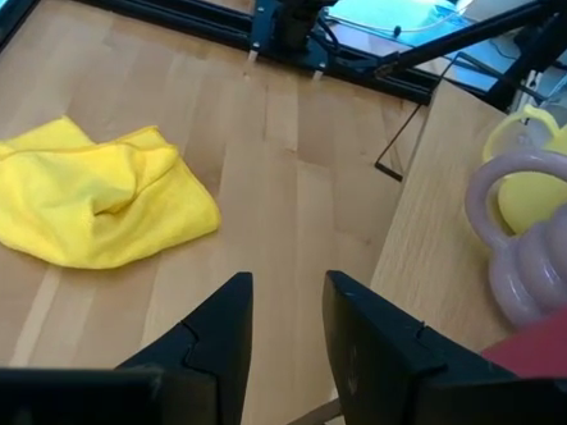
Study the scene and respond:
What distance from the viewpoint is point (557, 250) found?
26.0 cm

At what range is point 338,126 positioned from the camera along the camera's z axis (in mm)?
614

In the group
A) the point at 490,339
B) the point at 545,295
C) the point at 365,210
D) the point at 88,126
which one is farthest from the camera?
the point at 365,210

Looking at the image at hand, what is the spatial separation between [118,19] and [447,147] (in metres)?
0.49

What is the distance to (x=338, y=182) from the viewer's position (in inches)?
21.45

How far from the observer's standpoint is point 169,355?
0.06 metres

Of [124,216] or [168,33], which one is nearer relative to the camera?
[124,216]

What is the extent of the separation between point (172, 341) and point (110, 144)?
40.8 centimetres

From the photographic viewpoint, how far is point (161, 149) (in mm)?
446

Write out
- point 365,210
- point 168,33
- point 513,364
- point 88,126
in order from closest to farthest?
point 513,364 < point 88,126 < point 365,210 < point 168,33

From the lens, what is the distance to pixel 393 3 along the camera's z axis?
295.9 cm

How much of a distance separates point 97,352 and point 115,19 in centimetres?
48.4

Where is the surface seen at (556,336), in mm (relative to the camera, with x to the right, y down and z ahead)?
(138, 63, 220)

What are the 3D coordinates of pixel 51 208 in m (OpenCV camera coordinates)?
(-0.200, -0.004, 0.342)

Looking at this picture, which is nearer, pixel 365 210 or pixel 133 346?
pixel 133 346

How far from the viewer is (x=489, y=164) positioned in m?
0.29

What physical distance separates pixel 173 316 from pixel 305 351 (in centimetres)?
12.9

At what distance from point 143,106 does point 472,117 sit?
379mm

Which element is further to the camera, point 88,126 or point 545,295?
point 88,126

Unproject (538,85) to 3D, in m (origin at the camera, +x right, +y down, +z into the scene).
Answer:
(0.394, -0.198, 0.674)

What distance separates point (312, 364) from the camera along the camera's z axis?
39.0 cm

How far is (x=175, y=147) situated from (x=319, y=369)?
11.49 inches

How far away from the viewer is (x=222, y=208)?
1.501 ft
